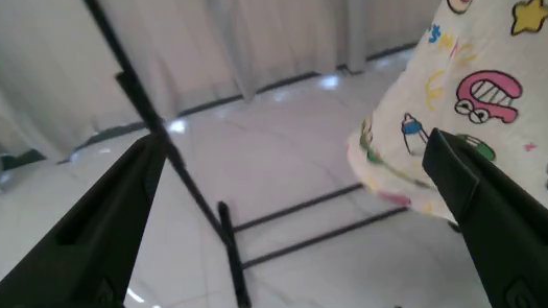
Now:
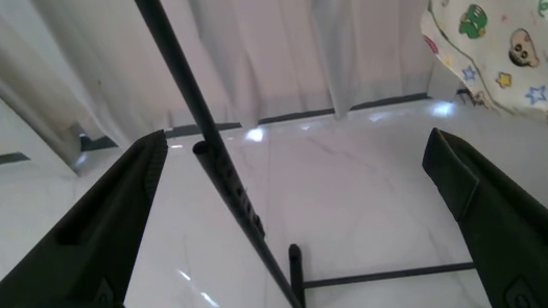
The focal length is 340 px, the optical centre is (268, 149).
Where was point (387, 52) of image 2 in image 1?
[276, 41]
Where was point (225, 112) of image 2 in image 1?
hidden
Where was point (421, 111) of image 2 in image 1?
[313, 86]
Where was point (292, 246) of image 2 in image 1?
[220, 203]
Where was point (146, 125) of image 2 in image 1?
[72, 134]
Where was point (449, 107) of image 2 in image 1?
[334, 80]
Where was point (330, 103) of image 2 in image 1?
[238, 90]
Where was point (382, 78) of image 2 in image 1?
[277, 63]
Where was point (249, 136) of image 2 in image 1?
[173, 128]
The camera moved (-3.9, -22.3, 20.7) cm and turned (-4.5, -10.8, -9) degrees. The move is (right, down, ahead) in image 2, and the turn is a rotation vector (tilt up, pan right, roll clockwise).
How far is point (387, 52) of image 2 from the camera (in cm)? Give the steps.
In image 1: (276, 41)
Lens distortion: small
Corrected for the turn = (276, 41) rotated by (4.5, 10.8, 9) degrees = (362, 15)
Disparity in y = 15 - 52 = -37 px
Pixels from centre = 15 - 149 = -134 px
Depth = (focal length × move down - pixels from centre × move ahead) / disparity = (340 × (-22.3) - (-134) × 20.7) / (-37) = (-7582 - (-2773.8)) / (-37) = -4808.2 / (-37) = 130.0 cm
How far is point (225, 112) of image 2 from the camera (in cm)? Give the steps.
In image 1: hidden, so can't triangulate
Depth ≈ 148.9 cm
